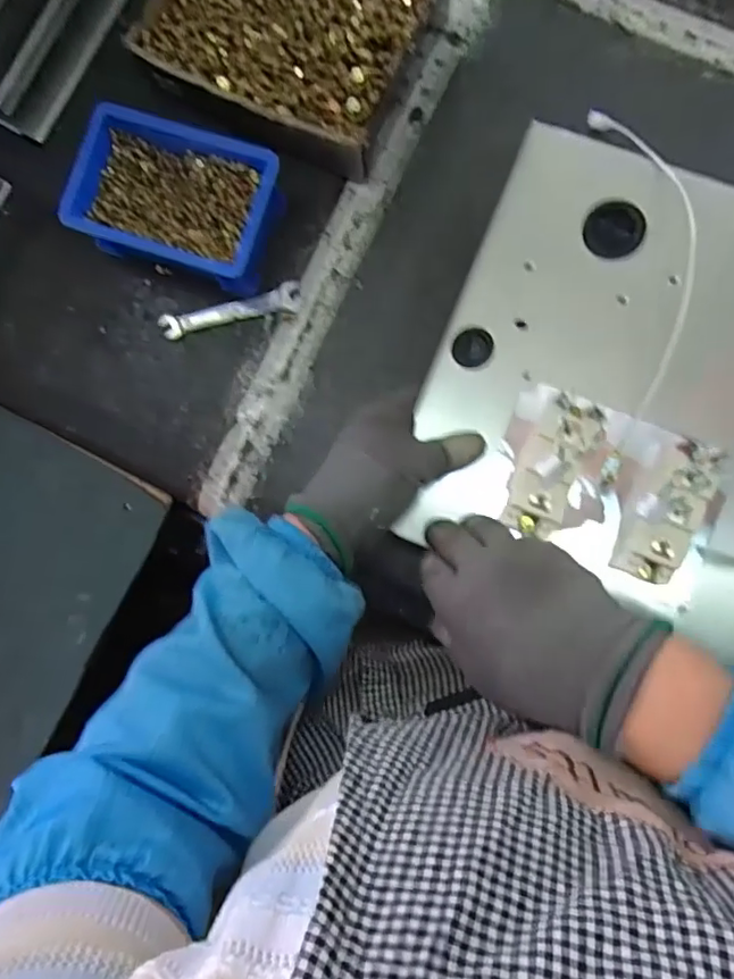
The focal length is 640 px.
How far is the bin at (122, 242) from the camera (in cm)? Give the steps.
Edge pixels: (73, 162), (269, 228)
Physical span parallel to the image plane ≈ 16.2 cm
Apparent span = √((269 − 73)² + (228 − 162)²) = 207 px
Distance = focal length × physical span ÷ apparent span = 640 × 16.2 ÷ 207 = 50.1 cm
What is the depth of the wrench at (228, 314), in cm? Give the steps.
Edge pixels: (161, 332), (299, 294)
Physical span parallel to the image plane ≈ 11.8 cm
Apparent span = √((299 − 161)² + (332 − 294)²) = 143 px
Distance = focal length × physical span ÷ apparent span = 640 × 11.8 ÷ 143 = 52.8 cm
